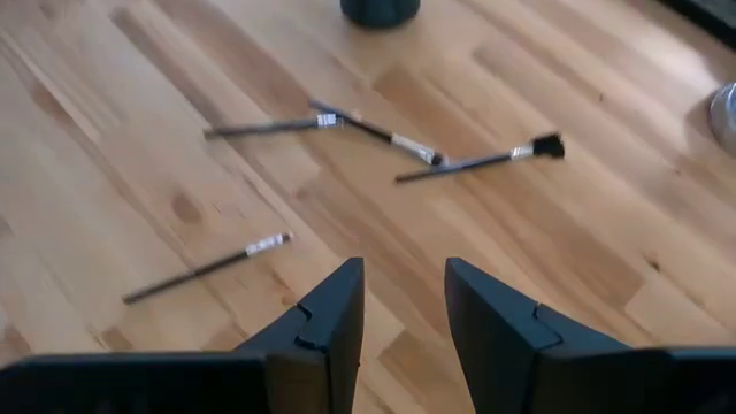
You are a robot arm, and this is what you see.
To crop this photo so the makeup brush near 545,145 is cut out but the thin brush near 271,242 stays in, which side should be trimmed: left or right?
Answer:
right
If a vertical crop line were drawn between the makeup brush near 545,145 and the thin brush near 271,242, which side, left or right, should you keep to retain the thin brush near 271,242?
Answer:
left
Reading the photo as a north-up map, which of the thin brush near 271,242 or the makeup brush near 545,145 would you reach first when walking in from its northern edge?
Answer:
the makeup brush
